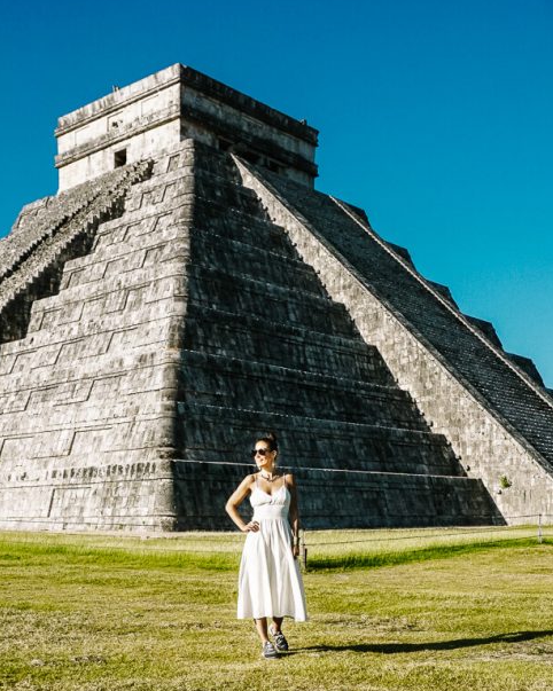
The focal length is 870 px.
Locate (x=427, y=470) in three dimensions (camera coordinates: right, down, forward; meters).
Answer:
(4.23, 3.50, 24.13)

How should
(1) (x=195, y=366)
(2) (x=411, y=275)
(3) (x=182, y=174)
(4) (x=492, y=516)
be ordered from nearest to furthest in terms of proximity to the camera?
(1) (x=195, y=366), (4) (x=492, y=516), (3) (x=182, y=174), (2) (x=411, y=275)

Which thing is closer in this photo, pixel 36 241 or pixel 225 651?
pixel 225 651

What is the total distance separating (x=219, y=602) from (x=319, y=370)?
637 inches

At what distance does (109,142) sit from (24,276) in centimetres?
1034

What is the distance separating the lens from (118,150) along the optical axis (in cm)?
3658

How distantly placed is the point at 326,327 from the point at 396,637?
67.7ft

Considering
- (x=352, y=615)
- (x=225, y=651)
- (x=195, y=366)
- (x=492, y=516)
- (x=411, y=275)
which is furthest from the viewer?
(x=411, y=275)

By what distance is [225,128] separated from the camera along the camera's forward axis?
35973 mm

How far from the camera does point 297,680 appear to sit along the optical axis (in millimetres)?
5108

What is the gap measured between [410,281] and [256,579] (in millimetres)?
28522

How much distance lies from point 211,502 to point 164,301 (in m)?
6.30

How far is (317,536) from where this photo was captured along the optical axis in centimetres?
1694

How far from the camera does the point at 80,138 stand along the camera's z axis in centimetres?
3838

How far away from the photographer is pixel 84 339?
23285 mm

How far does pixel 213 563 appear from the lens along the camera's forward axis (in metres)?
12.1

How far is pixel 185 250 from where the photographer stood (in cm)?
2398

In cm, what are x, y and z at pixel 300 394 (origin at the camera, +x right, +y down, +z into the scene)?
(61, 129, 2266)

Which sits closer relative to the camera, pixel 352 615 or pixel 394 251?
pixel 352 615

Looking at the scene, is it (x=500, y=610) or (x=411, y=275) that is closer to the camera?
(x=500, y=610)

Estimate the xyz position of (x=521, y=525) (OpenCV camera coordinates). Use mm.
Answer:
(6612, 4850, 23046)

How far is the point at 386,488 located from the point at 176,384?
6151mm

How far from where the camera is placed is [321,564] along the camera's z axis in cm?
1213
